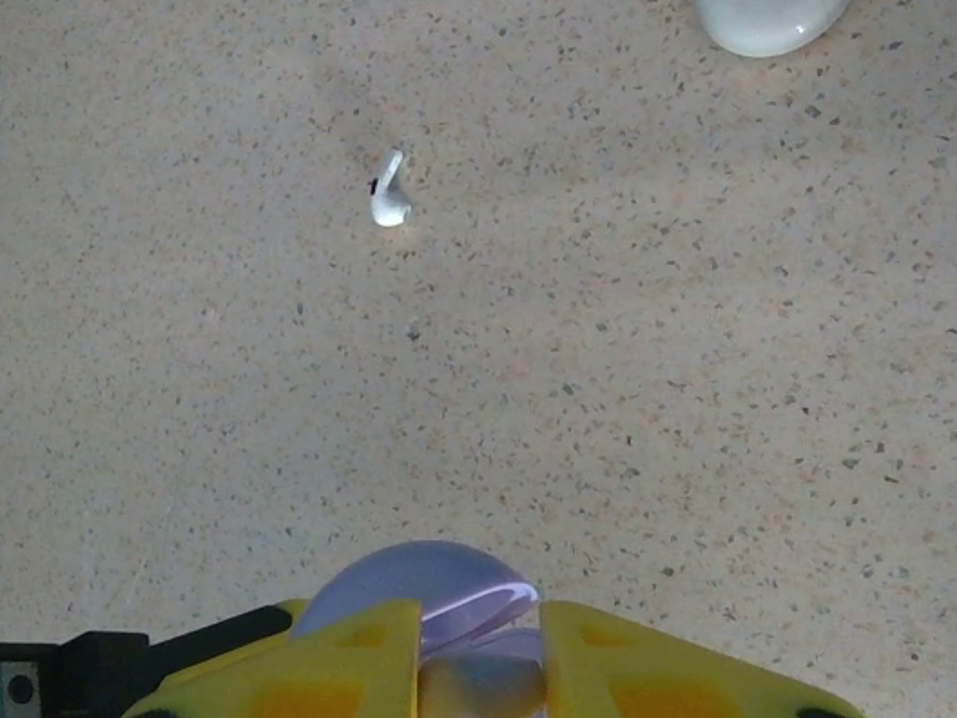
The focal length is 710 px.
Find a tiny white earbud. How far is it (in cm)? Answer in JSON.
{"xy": [390, 203], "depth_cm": 29.3}
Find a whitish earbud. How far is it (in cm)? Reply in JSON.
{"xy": [475, 697], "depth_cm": 8.8}
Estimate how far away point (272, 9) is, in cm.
33.6
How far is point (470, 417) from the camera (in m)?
0.29
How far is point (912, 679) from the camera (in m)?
0.22
